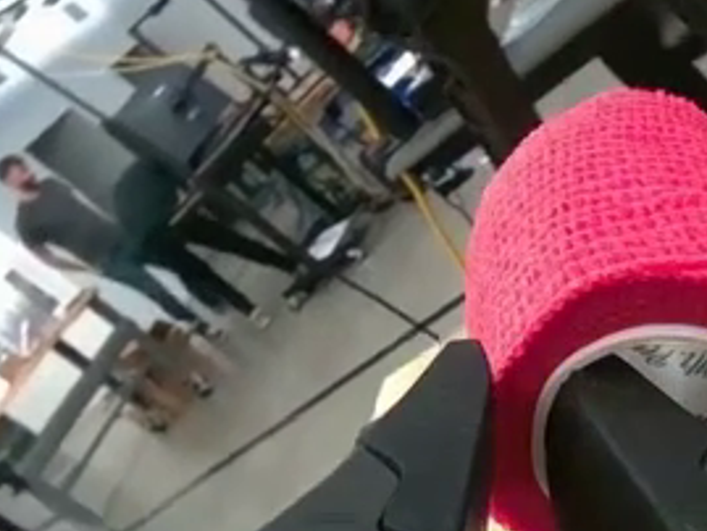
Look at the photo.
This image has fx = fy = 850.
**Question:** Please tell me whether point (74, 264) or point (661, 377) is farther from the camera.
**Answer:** Point (74, 264).

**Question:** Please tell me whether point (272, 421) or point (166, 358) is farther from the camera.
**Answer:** Point (166, 358).

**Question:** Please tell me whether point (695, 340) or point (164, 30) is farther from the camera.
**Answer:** Point (164, 30).

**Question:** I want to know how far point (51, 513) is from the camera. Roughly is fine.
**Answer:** 13 ft.

